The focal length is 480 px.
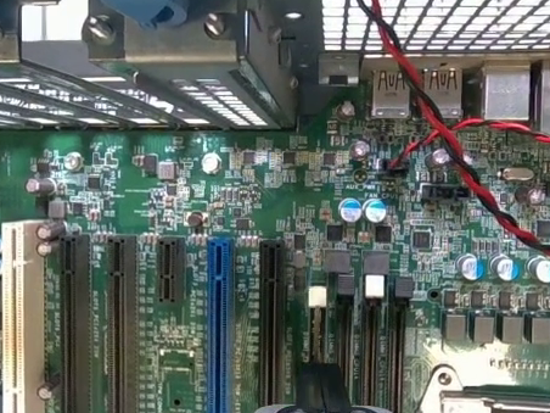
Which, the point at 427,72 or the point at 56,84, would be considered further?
the point at 427,72

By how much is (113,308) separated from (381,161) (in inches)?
4.70

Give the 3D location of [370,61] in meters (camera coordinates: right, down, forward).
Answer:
(0.031, -0.047, 0.154)

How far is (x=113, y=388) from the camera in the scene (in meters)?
0.20

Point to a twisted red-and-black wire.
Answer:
[546, 134]

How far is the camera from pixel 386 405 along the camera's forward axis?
0.19 m

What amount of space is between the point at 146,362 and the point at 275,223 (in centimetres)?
8.0

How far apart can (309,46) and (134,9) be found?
81mm

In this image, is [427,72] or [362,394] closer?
[427,72]

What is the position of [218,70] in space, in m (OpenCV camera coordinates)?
(-0.010, -0.025, 0.086)

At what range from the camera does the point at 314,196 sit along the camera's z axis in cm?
19.0

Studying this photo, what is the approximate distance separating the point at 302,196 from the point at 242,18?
0.12 metres

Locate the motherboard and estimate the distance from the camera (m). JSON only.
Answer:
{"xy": [257, 202], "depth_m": 0.193}

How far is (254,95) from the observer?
0.12 metres

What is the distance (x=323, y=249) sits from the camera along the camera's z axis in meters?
0.19

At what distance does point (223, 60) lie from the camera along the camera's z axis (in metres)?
0.08

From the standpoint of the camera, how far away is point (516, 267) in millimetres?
175

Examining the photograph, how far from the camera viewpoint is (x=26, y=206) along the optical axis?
0.20 metres
